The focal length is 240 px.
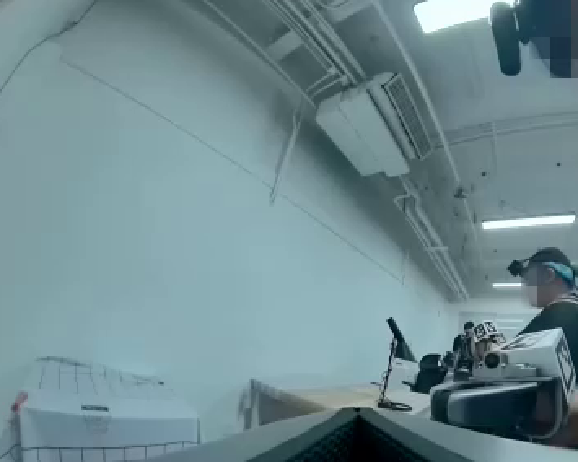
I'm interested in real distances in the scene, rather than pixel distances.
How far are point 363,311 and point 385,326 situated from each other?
0.577 meters

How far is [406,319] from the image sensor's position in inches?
129.91

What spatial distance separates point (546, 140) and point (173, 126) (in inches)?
138.93

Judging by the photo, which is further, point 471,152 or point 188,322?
point 471,152

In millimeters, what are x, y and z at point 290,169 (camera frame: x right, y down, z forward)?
(6, -528, 2179)

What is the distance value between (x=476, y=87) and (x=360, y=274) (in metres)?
2.292

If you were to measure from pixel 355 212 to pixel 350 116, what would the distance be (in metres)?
1.084

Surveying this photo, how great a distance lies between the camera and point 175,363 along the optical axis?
4.275 ft

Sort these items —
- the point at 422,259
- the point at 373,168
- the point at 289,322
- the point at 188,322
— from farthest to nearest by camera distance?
1. the point at 422,259
2. the point at 373,168
3. the point at 289,322
4. the point at 188,322

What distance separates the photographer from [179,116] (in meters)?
1.617

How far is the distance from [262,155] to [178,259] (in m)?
1.027

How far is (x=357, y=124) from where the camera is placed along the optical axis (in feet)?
6.796

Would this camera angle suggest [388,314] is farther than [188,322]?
Yes

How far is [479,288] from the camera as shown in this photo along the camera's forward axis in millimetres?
4720

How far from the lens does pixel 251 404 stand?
1.519 meters

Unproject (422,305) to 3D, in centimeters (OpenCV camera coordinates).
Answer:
(237.5, 128.4, 380.2)

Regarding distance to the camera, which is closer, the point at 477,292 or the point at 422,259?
the point at 422,259

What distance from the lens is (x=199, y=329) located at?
1452mm

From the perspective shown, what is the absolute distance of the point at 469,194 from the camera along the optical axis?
3.059 meters

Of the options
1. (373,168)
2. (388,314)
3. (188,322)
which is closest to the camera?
(188,322)

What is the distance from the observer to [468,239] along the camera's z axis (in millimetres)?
4071

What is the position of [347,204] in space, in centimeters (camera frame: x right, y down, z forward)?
(62.7, -30.7, 266.3)

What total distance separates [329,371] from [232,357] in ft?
3.534
